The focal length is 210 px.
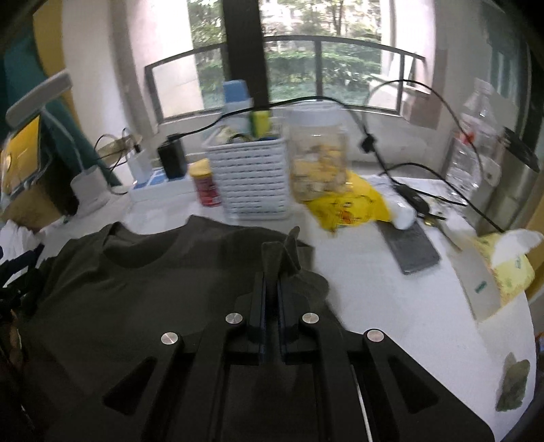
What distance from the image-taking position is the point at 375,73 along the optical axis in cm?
136.2

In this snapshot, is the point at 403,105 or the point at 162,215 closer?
the point at 162,215

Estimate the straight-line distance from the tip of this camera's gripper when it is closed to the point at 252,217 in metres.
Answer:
0.170

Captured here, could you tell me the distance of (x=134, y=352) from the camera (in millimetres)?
158

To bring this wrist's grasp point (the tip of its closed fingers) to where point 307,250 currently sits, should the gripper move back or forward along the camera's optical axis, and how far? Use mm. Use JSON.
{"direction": "forward", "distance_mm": 112}

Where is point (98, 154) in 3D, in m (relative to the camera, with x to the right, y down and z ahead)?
(-0.415, -0.166, 0.363)

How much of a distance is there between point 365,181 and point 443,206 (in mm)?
158

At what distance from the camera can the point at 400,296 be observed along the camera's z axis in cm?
18.2

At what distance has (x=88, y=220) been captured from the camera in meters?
0.335

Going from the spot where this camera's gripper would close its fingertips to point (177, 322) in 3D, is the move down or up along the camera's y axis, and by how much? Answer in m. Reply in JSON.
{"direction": "down", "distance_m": 0.065}

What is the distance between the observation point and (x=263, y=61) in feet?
0.900

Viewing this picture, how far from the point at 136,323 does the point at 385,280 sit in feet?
0.935

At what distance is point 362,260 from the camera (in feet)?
0.738

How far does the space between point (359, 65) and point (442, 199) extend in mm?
1770

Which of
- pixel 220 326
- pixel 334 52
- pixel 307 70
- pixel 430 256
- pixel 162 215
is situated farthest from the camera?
pixel 307 70

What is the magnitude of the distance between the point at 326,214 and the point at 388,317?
141 mm

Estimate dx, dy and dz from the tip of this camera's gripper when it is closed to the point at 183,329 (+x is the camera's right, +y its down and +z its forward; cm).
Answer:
(-8.7, 6.9, 4.7)

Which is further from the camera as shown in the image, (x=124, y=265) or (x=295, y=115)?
(x=124, y=265)

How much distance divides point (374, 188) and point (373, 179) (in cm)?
4.5

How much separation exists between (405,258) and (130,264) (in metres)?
0.355

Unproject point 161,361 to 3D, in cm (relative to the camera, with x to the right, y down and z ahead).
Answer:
(-3.6, 4.6, 5.1)

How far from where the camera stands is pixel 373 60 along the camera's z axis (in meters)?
1.258

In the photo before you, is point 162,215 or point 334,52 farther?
point 334,52

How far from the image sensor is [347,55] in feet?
4.178

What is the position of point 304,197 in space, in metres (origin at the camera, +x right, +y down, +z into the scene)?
(0.044, -0.032, 0.264)

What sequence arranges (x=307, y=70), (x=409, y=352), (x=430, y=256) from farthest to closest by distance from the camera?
(x=307, y=70)
(x=430, y=256)
(x=409, y=352)

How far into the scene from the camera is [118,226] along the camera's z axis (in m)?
0.292
